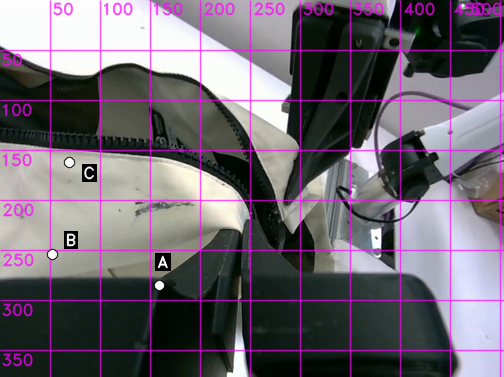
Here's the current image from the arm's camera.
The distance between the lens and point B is 5 inches.
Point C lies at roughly 5 inches from the camera.
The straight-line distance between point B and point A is 5 inches.
